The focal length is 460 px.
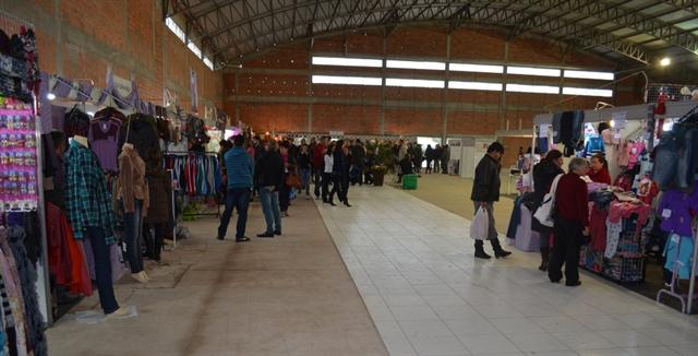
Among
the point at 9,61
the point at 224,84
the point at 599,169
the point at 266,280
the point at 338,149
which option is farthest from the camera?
the point at 224,84

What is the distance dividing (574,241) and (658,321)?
1.06 metres

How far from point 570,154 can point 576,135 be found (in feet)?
1.47

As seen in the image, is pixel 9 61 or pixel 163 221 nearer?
pixel 9 61

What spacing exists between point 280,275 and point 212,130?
23.3ft

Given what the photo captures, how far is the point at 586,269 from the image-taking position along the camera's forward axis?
5523mm

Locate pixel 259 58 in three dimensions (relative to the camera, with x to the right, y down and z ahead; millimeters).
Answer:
(-4442, -5895, 22938)

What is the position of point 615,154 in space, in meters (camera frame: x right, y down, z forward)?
(3.57, -0.31, 6.22)

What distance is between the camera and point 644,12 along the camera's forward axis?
732 inches

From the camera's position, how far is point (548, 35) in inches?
961

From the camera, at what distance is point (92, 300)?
4.14 metres

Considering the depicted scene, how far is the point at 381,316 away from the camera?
389 cm

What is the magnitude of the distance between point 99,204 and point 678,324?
189 inches

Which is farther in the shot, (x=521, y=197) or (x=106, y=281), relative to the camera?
(x=521, y=197)

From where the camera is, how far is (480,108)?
25.0m

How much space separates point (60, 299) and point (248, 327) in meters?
1.77

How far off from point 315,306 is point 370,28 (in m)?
20.9

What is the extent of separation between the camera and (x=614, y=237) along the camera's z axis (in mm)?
4938

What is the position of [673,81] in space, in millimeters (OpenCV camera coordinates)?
(16475, -4901, 23594)

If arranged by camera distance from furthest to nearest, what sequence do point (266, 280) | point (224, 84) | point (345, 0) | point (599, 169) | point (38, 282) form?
point (224, 84) > point (345, 0) > point (599, 169) > point (266, 280) > point (38, 282)

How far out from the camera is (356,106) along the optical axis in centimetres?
2395

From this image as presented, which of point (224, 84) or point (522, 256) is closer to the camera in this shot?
point (522, 256)

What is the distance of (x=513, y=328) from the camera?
146 inches
